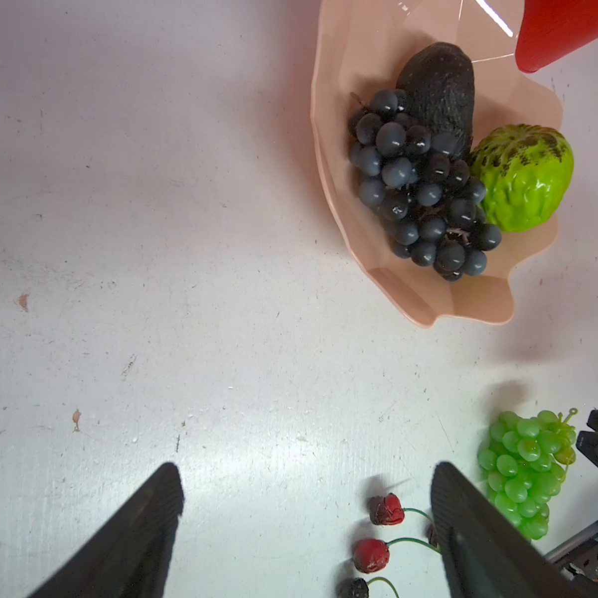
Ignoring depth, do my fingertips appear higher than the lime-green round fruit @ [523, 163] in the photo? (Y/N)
N
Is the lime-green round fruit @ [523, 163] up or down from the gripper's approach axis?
up
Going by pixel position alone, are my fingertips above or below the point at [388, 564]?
above
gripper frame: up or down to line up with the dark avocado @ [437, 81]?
up
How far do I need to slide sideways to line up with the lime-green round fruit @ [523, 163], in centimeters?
right 15.6 centimeters
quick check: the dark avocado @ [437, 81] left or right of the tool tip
right
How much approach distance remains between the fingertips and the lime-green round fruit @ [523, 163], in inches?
7.2 inches
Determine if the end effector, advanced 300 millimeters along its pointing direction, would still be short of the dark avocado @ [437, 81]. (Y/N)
N
